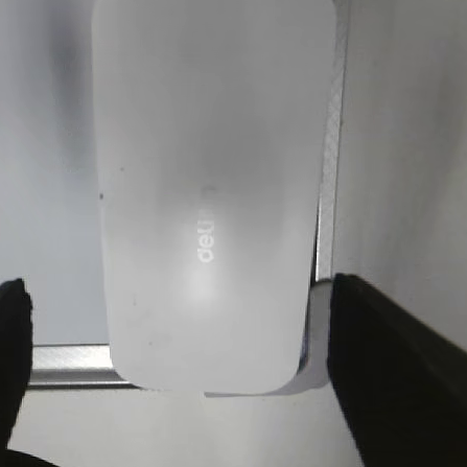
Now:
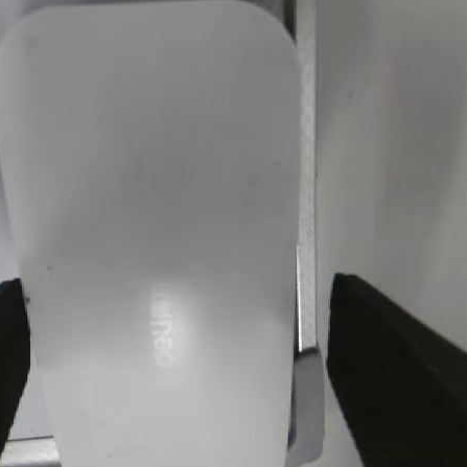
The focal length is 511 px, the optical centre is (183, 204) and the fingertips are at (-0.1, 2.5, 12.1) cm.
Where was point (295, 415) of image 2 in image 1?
[308, 339]
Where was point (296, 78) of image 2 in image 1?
[331, 27]
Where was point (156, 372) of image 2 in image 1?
[195, 271]
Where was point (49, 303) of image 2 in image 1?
[118, 200]
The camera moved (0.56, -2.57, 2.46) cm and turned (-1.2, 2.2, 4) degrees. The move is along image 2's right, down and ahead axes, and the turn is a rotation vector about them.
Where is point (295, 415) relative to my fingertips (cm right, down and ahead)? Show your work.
Same point in image 1: (308, 339)
Lens distortion: small
With the camera's turn undone = (308, 339) rotated by (1.2, -2.2, -4) degrees = (295, 318)
Parallax in y = 318 - 415 = -97 px
Pixels from centre = 318 - 204 = 114 px
Depth = (focal length * move down - pixels from centre * move ahead) / parallax = (511 * (-2.57) - 114 * 2.46) / (-97) = (-1313.27 - 280.44) / (-97) = -1593.71 / (-97) = 16.4 cm
Right of the camera = (x - centre x) * depth / focal length = (295 - 183) * 16.4 / 511 = 3.6 cm
Down from the camera = (y - centre y) * depth / focal length = (415 - 204) * 16.4 / 511 = 6.8 cm
From the fingertips = (right, down, depth) - fingertips = (3.6, 6.8, 16.4) - (-0.1, 2.5, 12.1) = (3.7, 4.3, 4.3) cm
Between the fingers? no
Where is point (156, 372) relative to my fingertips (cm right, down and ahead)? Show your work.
Same point in image 1: (195, 271)
Lens distortion: small
With the camera's turn undone = (195, 271) rotated by (1.2, -2.2, -4) degrees = (180, 260)
Parallax in y = 260 - 372 = -112 px
Pixels from centre = 260 - 204 = 56 px
Depth = (focal length * move down - pixels from centre * move ahead) / parallax = (511 * (-2.57) - 56 * 2.46) / (-112) = (-1313.27 - 137.76) / (-112) = -1451.03 / (-112) = 13.0 cm
Right of the camera = (x - centre x) * depth / focal length = (156 - 183) * 13.0 / 511 = -0.7 cm
Down from the camera = (y - centre y) * depth / focal length = (372 - 204) * 13.0 / 511 = 4.3 cm
From the fingertips = (right, down, depth) - fingertips = (-0.7, 4.3, 13.0) - (-0.1, 2.5, 12.1) = (-0.6, 1.8, 0.9) cm
Between the fingers? no
